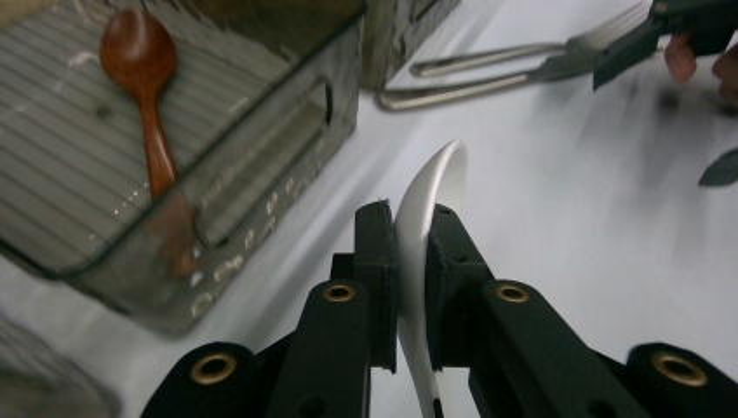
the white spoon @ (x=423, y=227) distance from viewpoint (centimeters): 9.2
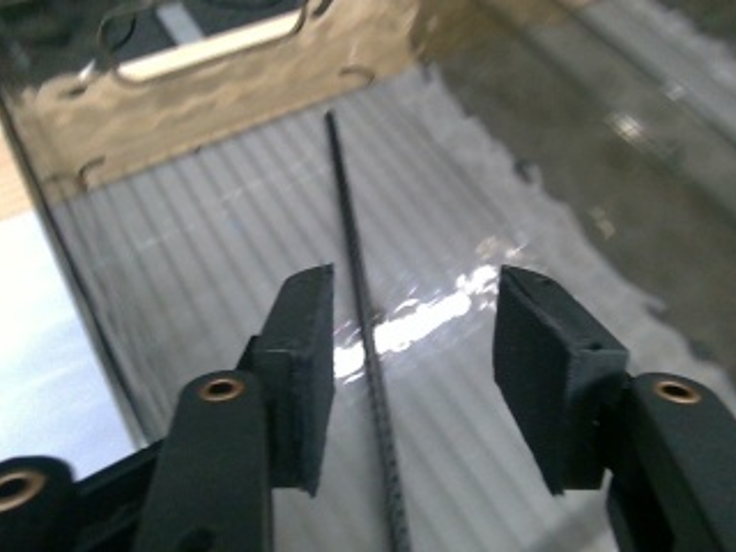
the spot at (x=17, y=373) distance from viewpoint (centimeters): 17.3
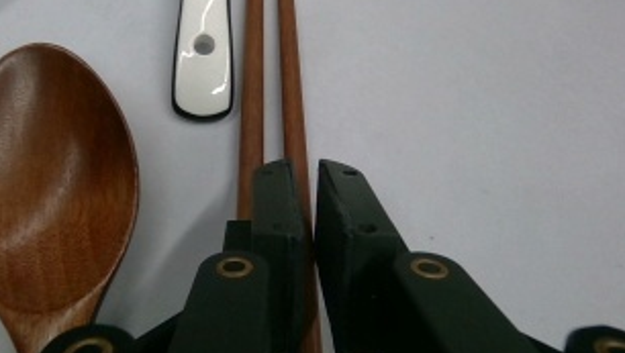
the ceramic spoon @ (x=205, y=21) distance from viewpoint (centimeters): 12.5
